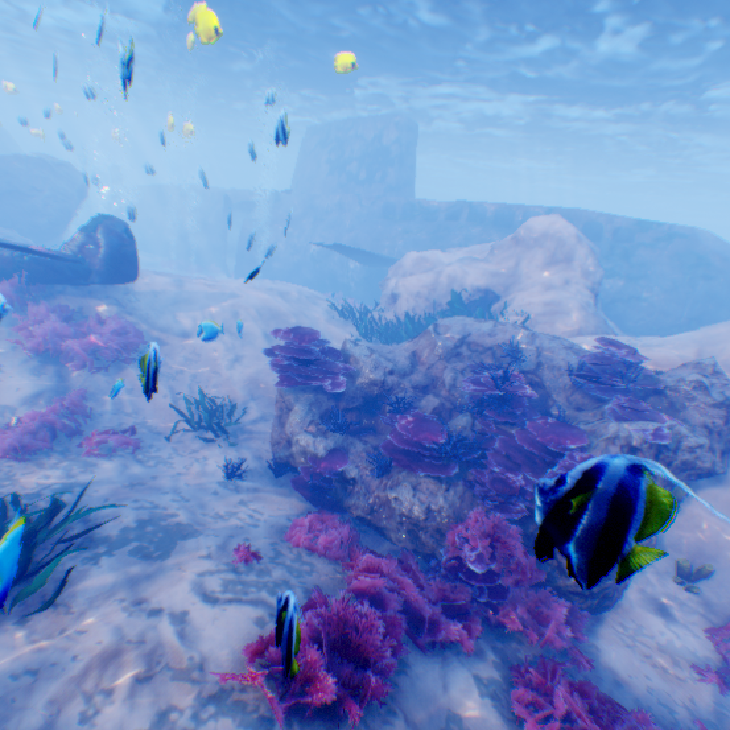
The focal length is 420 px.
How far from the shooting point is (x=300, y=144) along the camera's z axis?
102 feet

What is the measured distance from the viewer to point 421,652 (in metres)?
4.77

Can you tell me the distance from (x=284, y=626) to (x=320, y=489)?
234 inches

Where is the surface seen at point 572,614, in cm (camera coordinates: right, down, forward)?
(290, 352, 584)

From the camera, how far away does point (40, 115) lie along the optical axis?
60.3 metres

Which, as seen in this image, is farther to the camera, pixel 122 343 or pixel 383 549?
pixel 122 343

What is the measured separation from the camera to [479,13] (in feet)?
54.4

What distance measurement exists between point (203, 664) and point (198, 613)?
663 millimetres

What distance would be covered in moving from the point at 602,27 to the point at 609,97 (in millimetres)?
8485

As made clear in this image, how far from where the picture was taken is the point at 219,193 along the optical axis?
3218 centimetres

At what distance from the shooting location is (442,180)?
7306cm

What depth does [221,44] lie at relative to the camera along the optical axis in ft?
76.1

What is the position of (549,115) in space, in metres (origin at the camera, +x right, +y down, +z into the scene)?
(11.79, -15.90, 28.29)

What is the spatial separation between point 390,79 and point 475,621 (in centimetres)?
2819

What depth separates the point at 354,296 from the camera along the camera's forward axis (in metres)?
25.3

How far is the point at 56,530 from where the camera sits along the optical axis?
5237mm

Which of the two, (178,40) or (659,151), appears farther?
(659,151)

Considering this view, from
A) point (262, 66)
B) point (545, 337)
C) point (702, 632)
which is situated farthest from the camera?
point (262, 66)

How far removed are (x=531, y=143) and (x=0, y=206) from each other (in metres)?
37.3

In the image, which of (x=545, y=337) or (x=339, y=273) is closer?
(x=545, y=337)

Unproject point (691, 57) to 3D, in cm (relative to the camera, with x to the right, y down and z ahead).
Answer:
(1300, -1223, 1791)

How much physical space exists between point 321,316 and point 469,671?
1169 cm

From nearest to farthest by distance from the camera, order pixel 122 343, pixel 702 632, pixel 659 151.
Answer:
pixel 702 632 → pixel 122 343 → pixel 659 151
